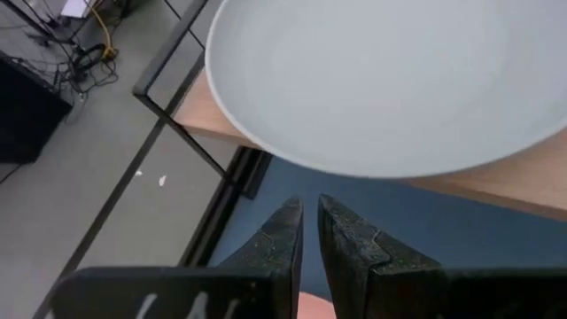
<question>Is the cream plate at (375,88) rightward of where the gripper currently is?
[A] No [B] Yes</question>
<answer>B</answer>
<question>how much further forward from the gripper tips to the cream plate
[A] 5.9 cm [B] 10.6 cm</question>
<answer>A</answer>
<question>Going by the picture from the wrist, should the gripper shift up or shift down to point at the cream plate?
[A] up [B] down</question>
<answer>A</answer>
